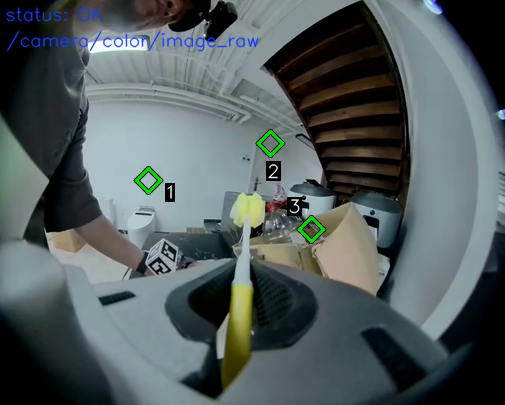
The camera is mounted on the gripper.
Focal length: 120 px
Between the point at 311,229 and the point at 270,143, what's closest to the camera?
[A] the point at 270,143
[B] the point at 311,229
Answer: [B] the point at 311,229
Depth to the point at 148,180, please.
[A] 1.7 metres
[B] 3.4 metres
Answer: [A] 1.7 metres
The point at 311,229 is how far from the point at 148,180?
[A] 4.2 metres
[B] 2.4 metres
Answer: [B] 2.4 metres
